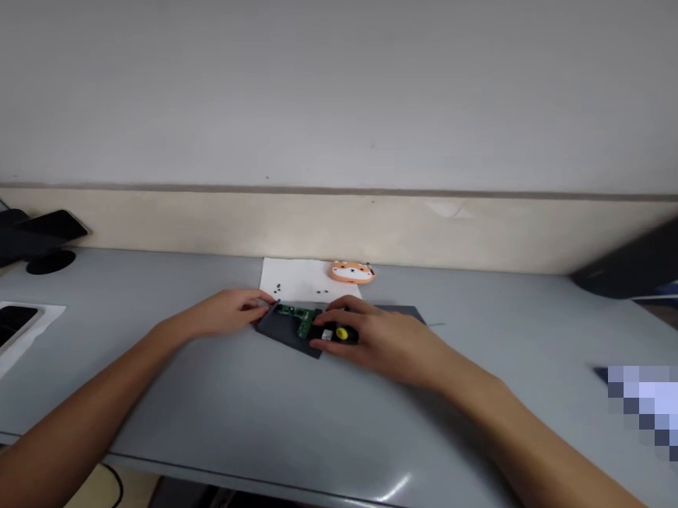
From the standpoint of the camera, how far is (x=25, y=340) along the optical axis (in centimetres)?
20.8

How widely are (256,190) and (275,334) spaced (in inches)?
11.26

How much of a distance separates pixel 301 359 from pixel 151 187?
1.307 ft

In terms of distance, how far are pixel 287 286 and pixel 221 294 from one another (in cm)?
14.6

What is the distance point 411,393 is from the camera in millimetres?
319

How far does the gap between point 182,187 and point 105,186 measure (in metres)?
0.135

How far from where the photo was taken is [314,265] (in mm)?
476

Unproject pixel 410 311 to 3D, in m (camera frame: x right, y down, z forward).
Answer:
(0.092, 0.108, 0.410)

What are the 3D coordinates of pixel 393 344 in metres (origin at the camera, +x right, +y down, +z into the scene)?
(0.047, 0.114, 0.270)

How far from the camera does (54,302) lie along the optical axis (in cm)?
26.3

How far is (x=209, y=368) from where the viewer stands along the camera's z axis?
0.291 meters

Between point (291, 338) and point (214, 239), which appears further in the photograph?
point (214, 239)

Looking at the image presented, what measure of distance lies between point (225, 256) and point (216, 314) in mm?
222

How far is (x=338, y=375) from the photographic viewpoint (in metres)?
0.318

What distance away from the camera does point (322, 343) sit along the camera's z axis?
310 mm

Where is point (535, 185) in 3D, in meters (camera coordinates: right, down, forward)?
(0.753, -0.381, 1.420)

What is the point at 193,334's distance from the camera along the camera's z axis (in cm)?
23.7

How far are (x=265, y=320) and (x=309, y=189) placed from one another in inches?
10.44

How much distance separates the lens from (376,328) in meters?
0.279
